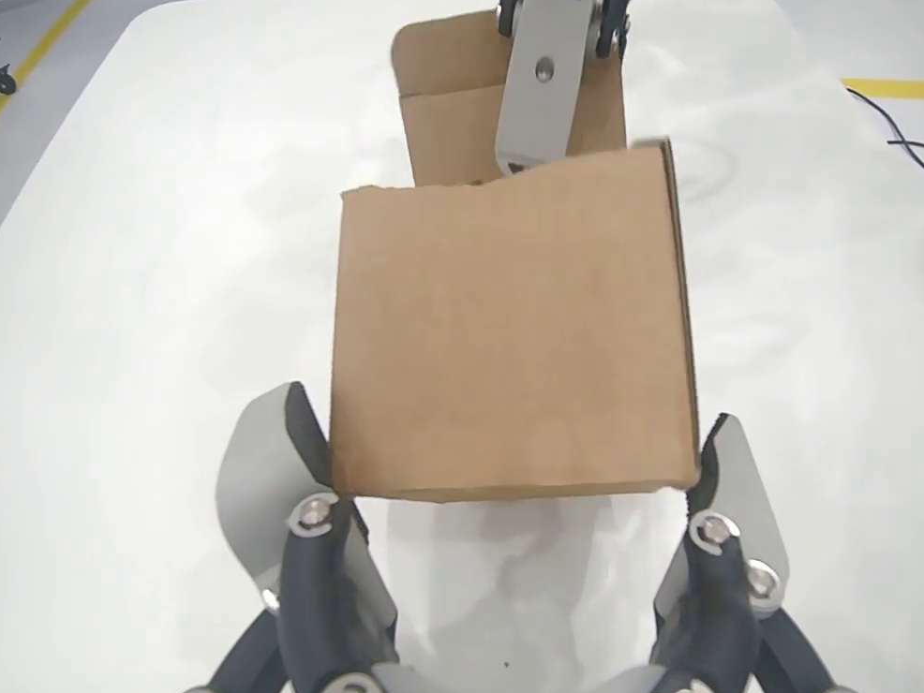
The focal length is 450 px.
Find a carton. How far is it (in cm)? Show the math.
Position in the image: (515, 331)
Endpoints: (339, 260), (681, 251)
Apparent span = sqrt((681 - 339)**2 + (260 - 251)**2) = 342 px
Actual span ~ 8.3 cm
Depth = focal length * actual span / apparent span = 450 * 8.3 / 342 = 10.9 cm
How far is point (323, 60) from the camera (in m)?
0.326
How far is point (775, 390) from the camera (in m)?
0.211
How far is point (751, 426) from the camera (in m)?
0.202
